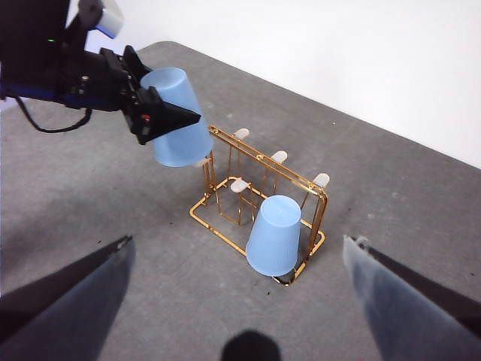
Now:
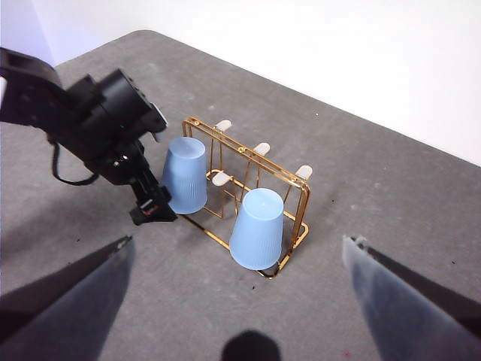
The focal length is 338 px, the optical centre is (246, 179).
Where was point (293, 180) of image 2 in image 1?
[311, 188]
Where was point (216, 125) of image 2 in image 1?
[235, 134]
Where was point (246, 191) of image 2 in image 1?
[263, 198]
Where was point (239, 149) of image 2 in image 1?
[257, 156]
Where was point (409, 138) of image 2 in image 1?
[427, 148]
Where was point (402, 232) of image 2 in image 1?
[420, 243]
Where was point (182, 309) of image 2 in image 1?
[198, 312]
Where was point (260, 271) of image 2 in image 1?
[276, 278]
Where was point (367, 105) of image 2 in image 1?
[385, 115]
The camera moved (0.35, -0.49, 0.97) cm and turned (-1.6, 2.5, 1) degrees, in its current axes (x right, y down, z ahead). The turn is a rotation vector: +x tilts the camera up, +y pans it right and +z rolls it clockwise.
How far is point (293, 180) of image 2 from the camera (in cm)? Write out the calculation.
Match in image 1: (311, 188)
Lens distortion: small
Without the rotation = (311, 188) rotated by (1.6, -2.5, -1) degrees = (296, 178)
Shift in x = 296 − 293 = 3 px, too small to triangulate
Depth ≈ 45.4 cm
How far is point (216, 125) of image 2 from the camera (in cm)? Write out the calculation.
Match in image 1: (235, 134)
Lens distortion: small
Without the rotation = (235, 134) rotated by (1.6, -2.5, -1) degrees = (219, 125)
Shift in x = 219 − 216 = 3 px, too small to triangulate
Depth ≈ 54.5 cm
